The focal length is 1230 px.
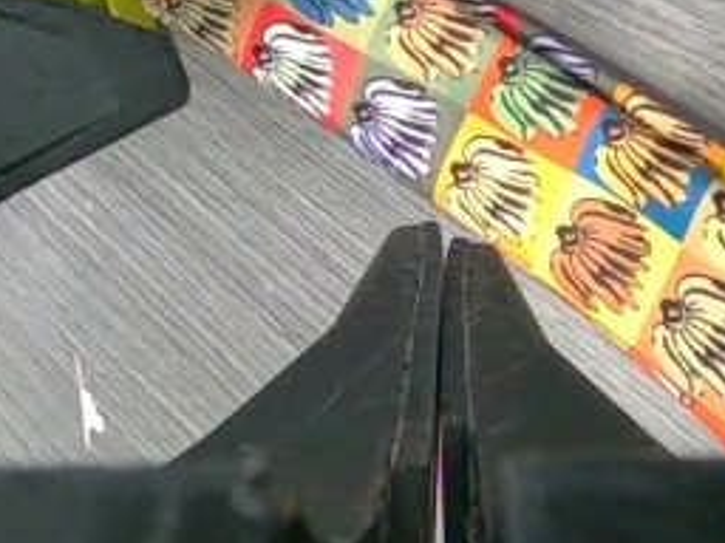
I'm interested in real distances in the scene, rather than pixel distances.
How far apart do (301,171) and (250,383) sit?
0.05 meters

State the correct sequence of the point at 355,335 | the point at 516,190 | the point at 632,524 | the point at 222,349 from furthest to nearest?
the point at 222,349
the point at 516,190
the point at 355,335
the point at 632,524

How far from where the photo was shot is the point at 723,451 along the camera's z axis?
7.86 inches

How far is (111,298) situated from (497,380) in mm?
222

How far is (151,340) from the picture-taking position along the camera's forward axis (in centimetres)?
29.9

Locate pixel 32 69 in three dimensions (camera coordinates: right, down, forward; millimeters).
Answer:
(-49, -31, 187)

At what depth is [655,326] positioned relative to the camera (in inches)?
7.59

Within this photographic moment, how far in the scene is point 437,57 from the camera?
0.21 meters

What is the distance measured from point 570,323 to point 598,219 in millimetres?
26

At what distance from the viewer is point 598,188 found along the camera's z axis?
0.20 m

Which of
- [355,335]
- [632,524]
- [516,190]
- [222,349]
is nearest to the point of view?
[632,524]

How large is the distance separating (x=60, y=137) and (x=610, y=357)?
9.8 centimetres

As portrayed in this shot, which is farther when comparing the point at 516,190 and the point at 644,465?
the point at 516,190

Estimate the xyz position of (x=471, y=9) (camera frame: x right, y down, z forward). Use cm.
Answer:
(1.9, -4.6, 20.9)

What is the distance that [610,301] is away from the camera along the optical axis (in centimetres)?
19.8

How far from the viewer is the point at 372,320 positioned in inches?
4.44

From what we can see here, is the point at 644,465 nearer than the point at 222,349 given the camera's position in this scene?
Yes

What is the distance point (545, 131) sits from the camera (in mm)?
199

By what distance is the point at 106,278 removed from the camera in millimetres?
307

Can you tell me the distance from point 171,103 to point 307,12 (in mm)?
36

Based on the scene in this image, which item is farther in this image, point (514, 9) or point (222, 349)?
point (222, 349)

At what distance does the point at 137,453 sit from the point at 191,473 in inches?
11.08

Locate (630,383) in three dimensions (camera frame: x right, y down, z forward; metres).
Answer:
(0.046, 0.019, 0.210)
